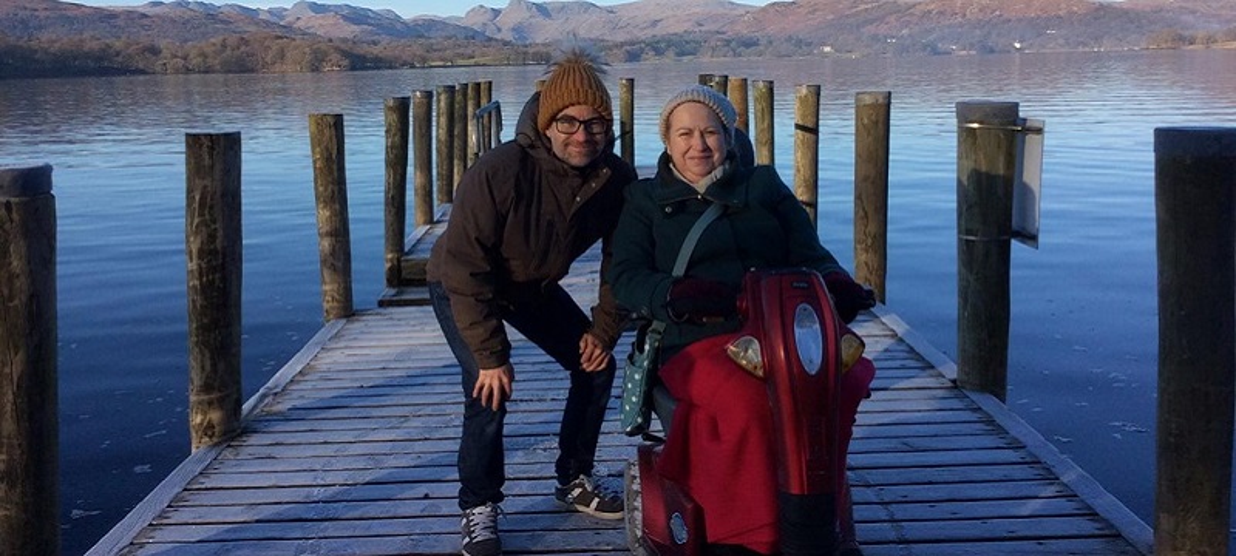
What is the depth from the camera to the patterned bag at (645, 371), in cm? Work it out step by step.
Edges: (648, 323), (634, 436)
Real size across the line of sight: about 34.8 cm
Size in the image = sqrt((648 - 634)^2 + (436 - 323)^2) = 114 px
Focal length: about 1230 px
Depth = focal length * real size / size in the image = 1230 * 34.8 / 114 = 375.5 cm
